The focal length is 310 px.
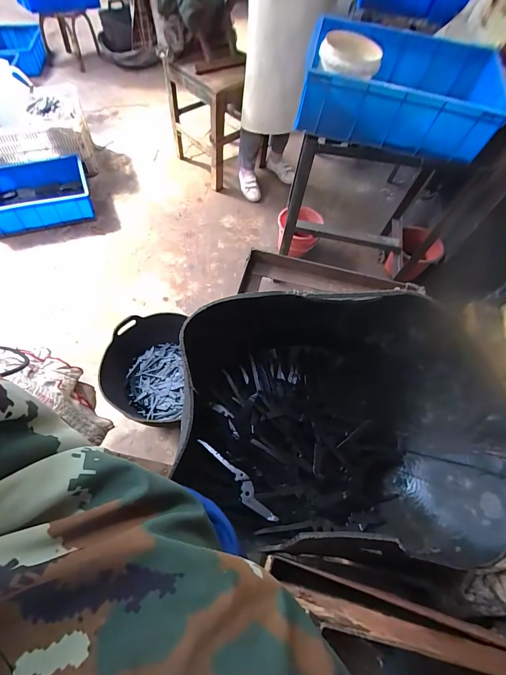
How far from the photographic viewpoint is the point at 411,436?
0.498 m

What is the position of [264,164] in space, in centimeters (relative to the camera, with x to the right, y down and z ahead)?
(5.4, -101.0, 195.7)

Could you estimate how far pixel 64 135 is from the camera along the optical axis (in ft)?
5.761

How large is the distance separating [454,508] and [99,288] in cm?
160.0

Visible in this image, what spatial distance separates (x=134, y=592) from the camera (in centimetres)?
13.5

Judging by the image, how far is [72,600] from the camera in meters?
0.131

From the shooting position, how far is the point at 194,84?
5.481 ft

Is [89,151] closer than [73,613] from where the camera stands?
No

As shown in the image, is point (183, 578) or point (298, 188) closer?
point (183, 578)

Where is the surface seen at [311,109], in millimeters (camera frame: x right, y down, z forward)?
(149, -606, 910)

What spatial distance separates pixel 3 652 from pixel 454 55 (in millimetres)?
1444

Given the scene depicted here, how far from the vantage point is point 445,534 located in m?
0.410

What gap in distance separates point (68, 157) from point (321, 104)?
5.135 ft

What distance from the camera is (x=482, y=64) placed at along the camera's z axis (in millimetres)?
1001

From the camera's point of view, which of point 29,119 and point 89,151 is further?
point 89,151

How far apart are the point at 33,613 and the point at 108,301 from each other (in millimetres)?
1516

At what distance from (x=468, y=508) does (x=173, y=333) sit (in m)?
1.038

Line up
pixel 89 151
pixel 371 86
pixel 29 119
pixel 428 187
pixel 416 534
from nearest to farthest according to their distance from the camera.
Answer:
pixel 416 534 < pixel 371 86 < pixel 428 187 < pixel 29 119 < pixel 89 151

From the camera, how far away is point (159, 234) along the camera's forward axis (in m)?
1.786

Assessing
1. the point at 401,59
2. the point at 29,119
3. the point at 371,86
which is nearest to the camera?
the point at 371,86

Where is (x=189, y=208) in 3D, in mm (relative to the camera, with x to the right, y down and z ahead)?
(-390, -762, 1921)

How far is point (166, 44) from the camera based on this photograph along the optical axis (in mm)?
1632

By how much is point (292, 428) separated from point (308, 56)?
0.907 m
